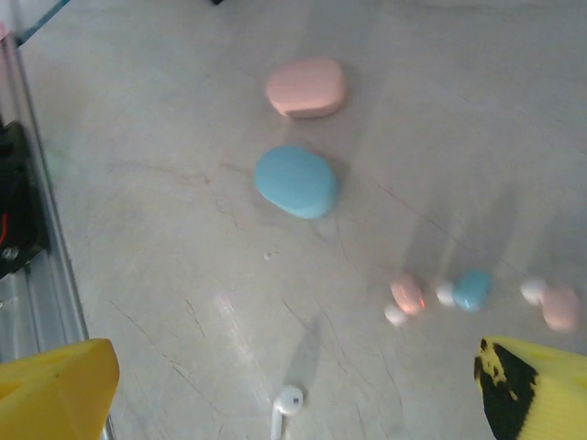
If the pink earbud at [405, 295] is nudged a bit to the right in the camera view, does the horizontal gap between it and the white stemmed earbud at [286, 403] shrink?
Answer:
no
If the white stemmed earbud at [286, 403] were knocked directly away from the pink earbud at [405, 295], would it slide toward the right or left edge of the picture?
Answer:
left
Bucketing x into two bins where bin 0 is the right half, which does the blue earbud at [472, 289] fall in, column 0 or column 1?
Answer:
column 0
